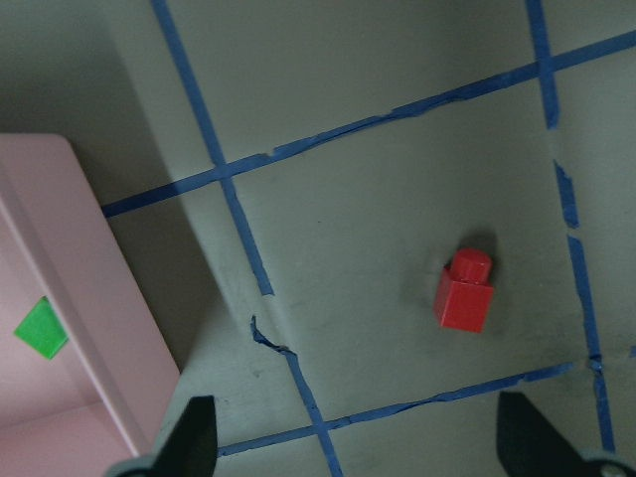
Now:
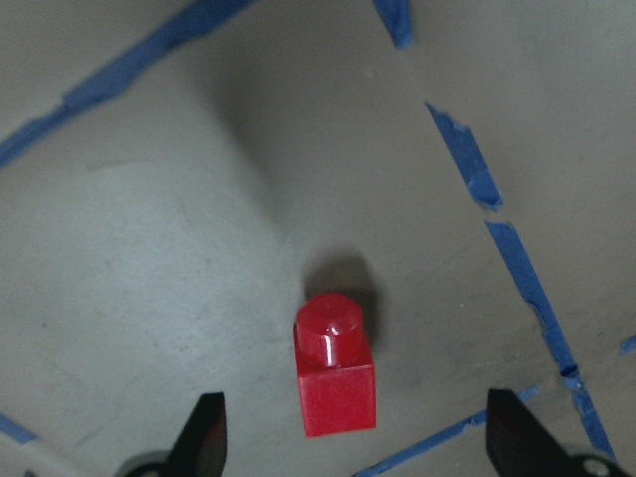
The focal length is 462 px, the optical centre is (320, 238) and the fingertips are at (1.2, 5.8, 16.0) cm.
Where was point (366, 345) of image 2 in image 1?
[487, 279]
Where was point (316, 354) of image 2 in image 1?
[461, 271]
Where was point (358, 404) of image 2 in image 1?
[477, 311]
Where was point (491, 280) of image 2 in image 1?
[561, 273]
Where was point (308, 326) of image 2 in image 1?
[461, 256]
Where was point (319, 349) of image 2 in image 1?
[464, 268]
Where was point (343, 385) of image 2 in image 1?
[473, 293]
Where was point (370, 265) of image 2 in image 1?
[497, 243]
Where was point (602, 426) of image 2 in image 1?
[610, 416]
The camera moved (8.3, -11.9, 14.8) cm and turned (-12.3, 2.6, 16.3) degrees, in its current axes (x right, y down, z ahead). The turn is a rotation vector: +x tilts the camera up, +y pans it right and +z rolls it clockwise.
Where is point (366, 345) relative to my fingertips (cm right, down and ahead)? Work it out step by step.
In image 1: (487, 279)
Lens distortion: small
Corrected for the turn = (487, 279) rotated by (12.3, -2.6, -16.3) degrees = (457, 135)
Shift in y = 135 − 345 = -210 px
Pixels from centre = 135 − 238 = -103 px
Depth = (focal length × move down − pixels from centre × move ahead) ÷ shift = (462 × (-11.9) − (-103) × 14.8) ÷ (-210) = (-5497.8 − (-1524.4)) ÷ (-210) = -3973.4 ÷ (-210) = 18.9 cm
Right of the camera = (x − centre x) × depth ÷ focal length = (366 − 320) × 18.9 ÷ 462 = 1.9 cm
Down from the camera = (y − centre y) × depth ÷ focal length = (345 − 238) × 18.9 ÷ 462 = 4.4 cm
From the fingertips = (right, down, depth) − fingertips = (1.9, 4.4, 18.9) − (1.2, 5.8, 16.0) = (0.7, -1.4, 2.9) cm
Between the fingers? no
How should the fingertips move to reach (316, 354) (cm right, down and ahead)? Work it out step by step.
In image 1: (461, 271)
Lens distortion: small
Corrected for the turn = (461, 271) rotated by (12.3, -2.6, -16.3) degrees = (430, 134)
Shift in y = 134 − 354 = -220 px
Pixels from centre = 134 − 238 = -104 px
Depth = (focal length × move down − pixels from centre × move ahead) ÷ shift = (462 × (-11.9) − (-104) × 14.8) ÷ (-220) = (-5497.8 − (-1539.2)) ÷ (-220) = -3958.6 ÷ (-220) = 18.0 cm
Right of the camera = (x − centre x) × depth ÷ focal length = (316 − 320) × 18.0 ÷ 462 = -0.2 cm
Down from the camera = (y − centre y) × depth ÷ focal length = (354 − 238) × 18.0 ÷ 462 = 4.5 cm
From the fingertips = (right, down, depth) − fingertips = (-0.2, 4.5, 18.0) − (1.2, 5.8, 16.0) = (-1.4, -1.3, 2.0) cm
Between the fingers? no
